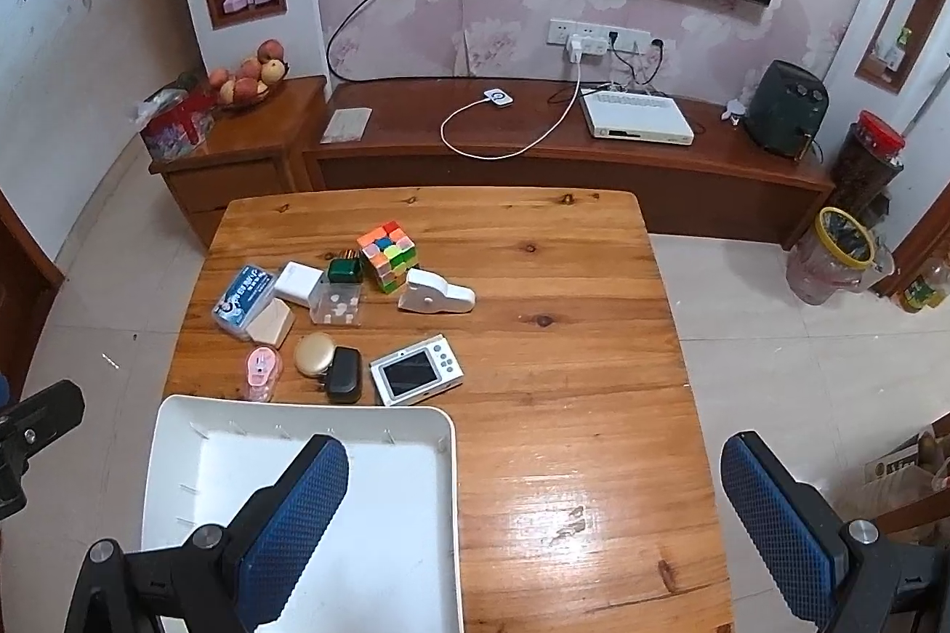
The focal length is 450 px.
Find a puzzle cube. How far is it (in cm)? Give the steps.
Location: (385, 248)
Opposite edges: (370, 268), (413, 242)
Size in the image = √((413 − 370)² + (268 − 242)²) = 50 px
Actual size ≈ 5.8 cm
Distance from the camera = focal length × actual size / size in the image = 450 × 5.8 / 50 = 52.2 cm
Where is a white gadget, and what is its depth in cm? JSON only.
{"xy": [421, 370], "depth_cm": 44.7}
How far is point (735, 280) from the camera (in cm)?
145.5
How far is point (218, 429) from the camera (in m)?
0.39
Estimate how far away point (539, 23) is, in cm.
120.2
